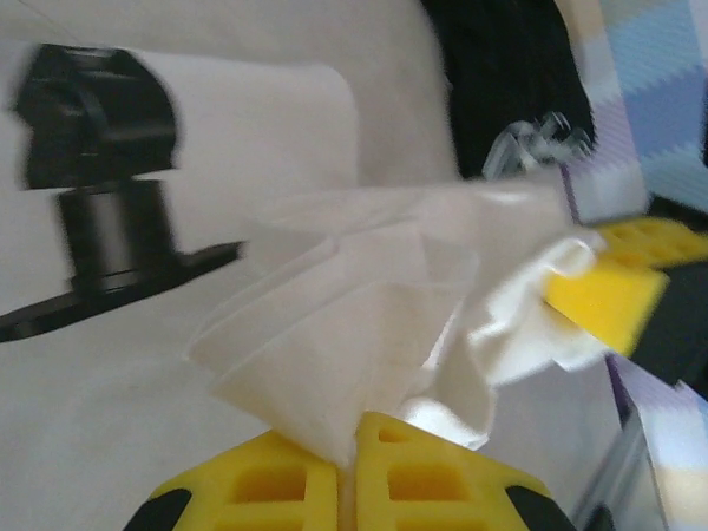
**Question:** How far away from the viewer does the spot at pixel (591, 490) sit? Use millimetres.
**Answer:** Somewhere near 519 mm.

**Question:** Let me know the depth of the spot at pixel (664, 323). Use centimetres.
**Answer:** It's roughly 17.1 cm from the lens.

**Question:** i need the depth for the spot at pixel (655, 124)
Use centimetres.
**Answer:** Its depth is about 59.9 cm.

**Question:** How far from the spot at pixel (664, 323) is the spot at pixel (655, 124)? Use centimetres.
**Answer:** Estimated: 54.7 cm.

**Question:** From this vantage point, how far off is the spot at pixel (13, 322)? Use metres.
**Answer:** I'd say 0.165 m.

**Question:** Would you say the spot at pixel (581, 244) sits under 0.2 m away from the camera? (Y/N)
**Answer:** Y

